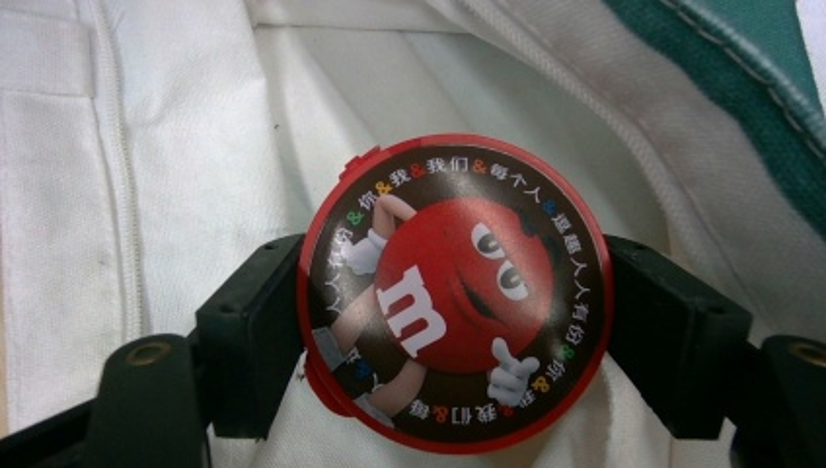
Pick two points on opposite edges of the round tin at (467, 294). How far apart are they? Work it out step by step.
Real span ≈ 5.4 cm
Opposite edges: (299, 294), (610, 294)
Apparent span = 610 - 299 = 311 px
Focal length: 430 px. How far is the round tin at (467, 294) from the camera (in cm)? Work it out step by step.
Depth = focal length × real span / apparent span = 430 × 5.4 / 311 = 7.5 cm
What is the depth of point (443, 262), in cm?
8.3
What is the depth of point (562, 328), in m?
0.08
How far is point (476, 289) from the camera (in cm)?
8.2
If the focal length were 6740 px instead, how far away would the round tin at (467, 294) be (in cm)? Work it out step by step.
Depth = focal length × real span / apparent span = 6740 × 5.4 / 311 = 117.0 cm
